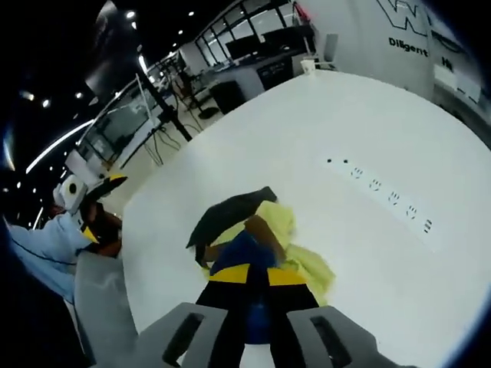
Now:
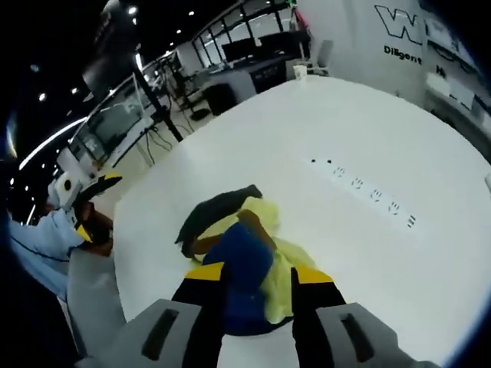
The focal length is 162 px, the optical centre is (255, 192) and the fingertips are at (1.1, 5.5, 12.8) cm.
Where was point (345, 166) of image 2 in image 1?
[362, 167]
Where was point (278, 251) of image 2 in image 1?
[294, 259]
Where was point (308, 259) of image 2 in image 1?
[326, 269]
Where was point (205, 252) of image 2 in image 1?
[213, 260]
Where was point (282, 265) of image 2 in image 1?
[299, 274]
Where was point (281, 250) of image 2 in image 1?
[298, 258]
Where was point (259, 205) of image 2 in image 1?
[274, 209]
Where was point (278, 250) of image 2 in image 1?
[293, 258]
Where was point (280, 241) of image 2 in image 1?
[296, 248]
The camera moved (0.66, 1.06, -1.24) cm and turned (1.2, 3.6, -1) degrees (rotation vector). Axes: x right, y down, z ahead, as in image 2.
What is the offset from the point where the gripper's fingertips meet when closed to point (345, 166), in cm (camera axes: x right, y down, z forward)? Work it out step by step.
In image 1: (362, 167)
Lens distortion: too large to triangulate
Depth ≈ 28.1 cm
Right of the camera ≈ 17.7 cm
Down from the camera ≈ -5.0 cm
Offset = (right, down, depth) - fingertips = (17.7, -5.0, 28.1) - (1.1, 5.5, 12.8) = (16.6, -10.5, 15.3) cm
Is that point where the fingertips would close? no
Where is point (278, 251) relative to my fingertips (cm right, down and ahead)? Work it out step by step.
In image 1: (294, 259)
Lens distortion: too large to triangulate
Depth ≈ 21.5 cm
Right of the camera ≈ 3.2 cm
Down from the camera ≈ 8.4 cm
Offset = (right, down, depth) - fingertips = (3.2, 8.4, 21.5) - (1.1, 5.5, 12.8) = (2.1, 2.9, 8.7) cm
Is that point where the fingertips would close? no
